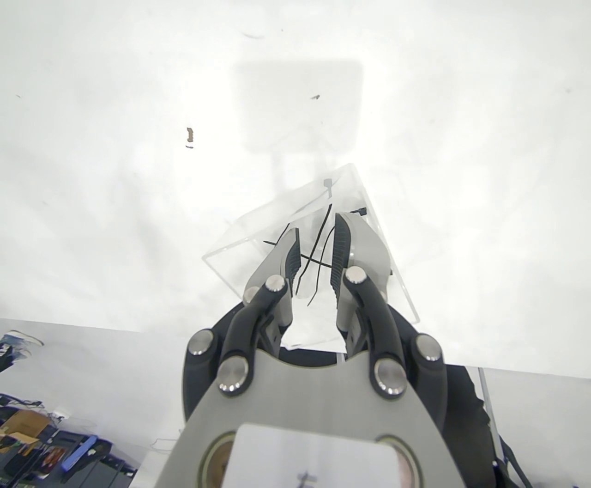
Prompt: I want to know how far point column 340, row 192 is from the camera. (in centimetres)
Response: It's 13.0 cm away.

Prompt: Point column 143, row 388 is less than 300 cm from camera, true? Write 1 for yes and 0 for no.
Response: 1

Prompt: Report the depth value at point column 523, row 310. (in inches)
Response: It's 6.6 in away.

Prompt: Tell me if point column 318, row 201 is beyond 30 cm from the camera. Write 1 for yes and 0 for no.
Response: 0

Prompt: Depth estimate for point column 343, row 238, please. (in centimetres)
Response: Looks like 10.6 cm.

